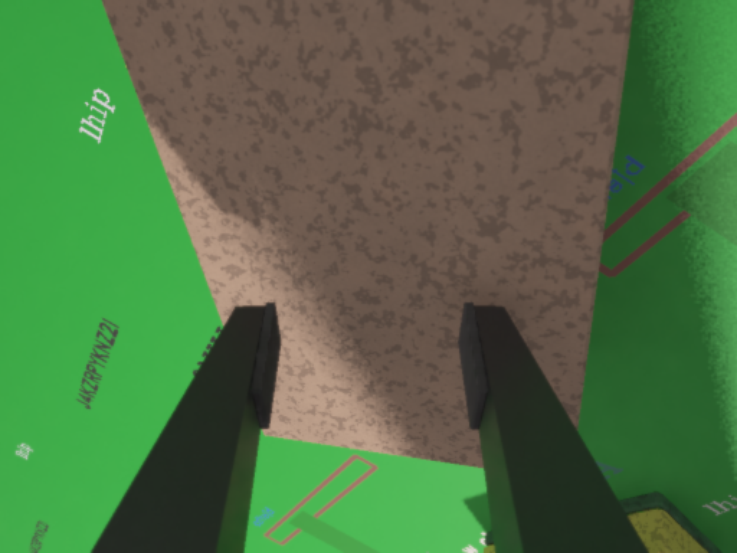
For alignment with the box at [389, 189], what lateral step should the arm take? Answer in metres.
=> 0.004 metres to the right
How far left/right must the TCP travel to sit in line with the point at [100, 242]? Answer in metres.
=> 0.100 metres to the left
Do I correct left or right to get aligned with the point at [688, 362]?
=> right
